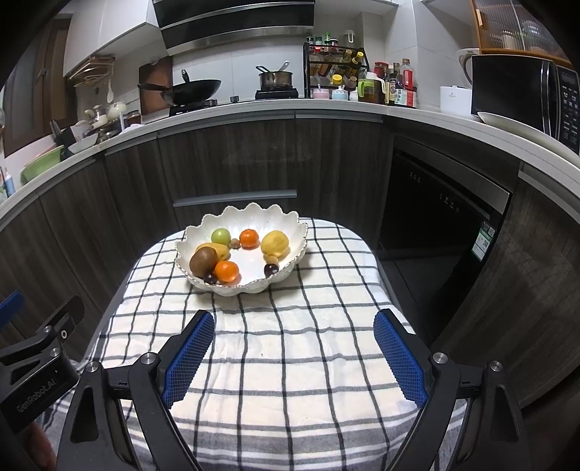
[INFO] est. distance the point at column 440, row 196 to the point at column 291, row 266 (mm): 483
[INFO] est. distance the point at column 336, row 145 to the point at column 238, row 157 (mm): 401
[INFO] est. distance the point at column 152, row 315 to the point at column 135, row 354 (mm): 92
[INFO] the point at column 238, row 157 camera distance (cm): 83.9
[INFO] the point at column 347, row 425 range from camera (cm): 21.4
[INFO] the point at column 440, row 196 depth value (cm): 52.9
